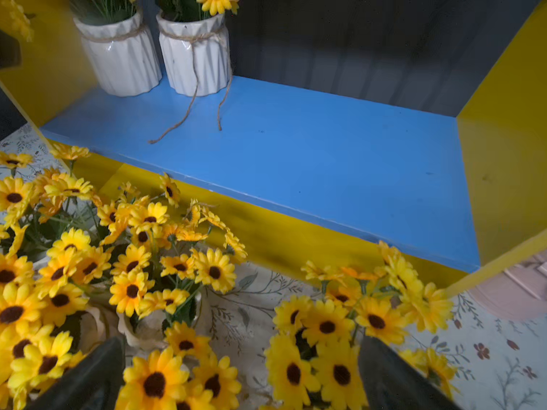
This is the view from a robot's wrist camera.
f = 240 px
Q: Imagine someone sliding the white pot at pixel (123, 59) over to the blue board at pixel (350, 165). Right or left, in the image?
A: Right
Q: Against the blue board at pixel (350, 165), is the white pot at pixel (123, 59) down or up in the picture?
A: Up
